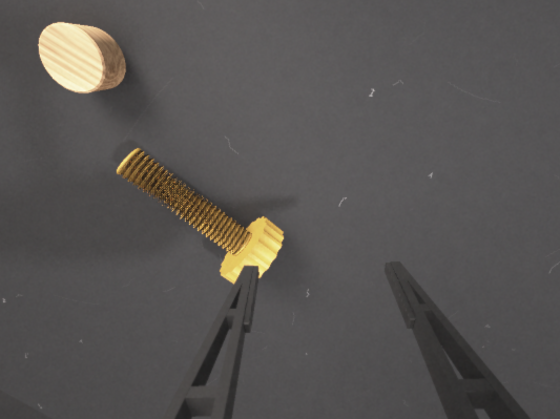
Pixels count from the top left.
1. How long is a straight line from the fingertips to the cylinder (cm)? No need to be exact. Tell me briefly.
I'd put it at 16 centimetres.
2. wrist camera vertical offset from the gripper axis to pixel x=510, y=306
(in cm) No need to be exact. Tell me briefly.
Move 11 centimetres down.
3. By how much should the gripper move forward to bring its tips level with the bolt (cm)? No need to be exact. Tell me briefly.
Around 5 centimetres forward.
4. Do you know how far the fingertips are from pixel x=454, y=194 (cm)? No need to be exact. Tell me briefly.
About 13 centimetres from pixel x=454, y=194.
